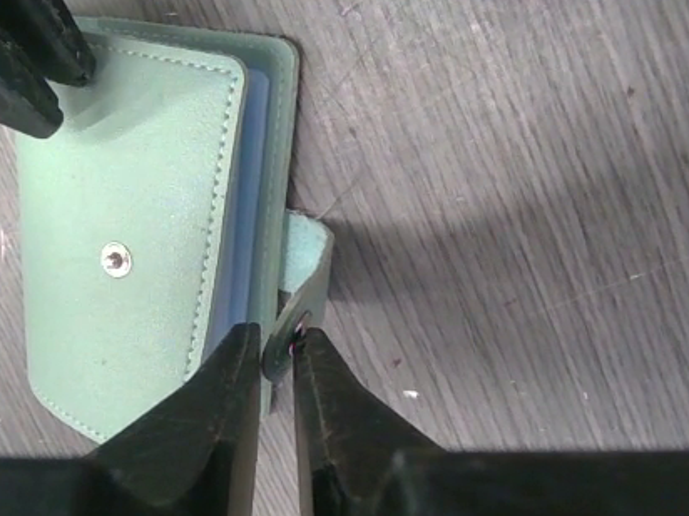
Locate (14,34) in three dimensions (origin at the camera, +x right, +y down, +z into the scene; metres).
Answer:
(-0.069, -0.047, 0.145)

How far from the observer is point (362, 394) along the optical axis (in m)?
0.104

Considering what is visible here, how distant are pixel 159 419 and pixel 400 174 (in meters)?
0.095

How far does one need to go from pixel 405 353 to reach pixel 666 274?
0.062m

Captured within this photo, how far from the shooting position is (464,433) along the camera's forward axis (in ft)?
0.605

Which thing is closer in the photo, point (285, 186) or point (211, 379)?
point (211, 379)

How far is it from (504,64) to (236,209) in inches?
2.61

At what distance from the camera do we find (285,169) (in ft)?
0.575

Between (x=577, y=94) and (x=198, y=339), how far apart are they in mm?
99

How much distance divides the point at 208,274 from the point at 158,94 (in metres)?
0.042

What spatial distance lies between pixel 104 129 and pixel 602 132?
0.110 metres

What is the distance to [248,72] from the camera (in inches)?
6.10

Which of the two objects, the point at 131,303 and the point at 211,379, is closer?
the point at 211,379

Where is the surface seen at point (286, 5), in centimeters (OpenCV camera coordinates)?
(-1.4, -5.8, 16.6)

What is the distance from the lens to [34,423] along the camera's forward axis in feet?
0.803

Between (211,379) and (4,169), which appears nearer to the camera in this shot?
(211,379)

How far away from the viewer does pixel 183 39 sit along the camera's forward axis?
6.92 inches

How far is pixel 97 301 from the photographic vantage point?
0.178 m

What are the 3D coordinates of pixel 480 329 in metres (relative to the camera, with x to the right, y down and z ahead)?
(0.032, 0.017, 0.174)

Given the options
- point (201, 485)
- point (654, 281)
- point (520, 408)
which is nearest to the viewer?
point (201, 485)

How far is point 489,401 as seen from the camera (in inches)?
7.05

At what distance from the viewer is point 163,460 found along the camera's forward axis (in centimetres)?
7.8

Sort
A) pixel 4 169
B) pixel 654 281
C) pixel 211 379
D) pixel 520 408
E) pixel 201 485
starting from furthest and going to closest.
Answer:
pixel 4 169
pixel 520 408
pixel 654 281
pixel 211 379
pixel 201 485
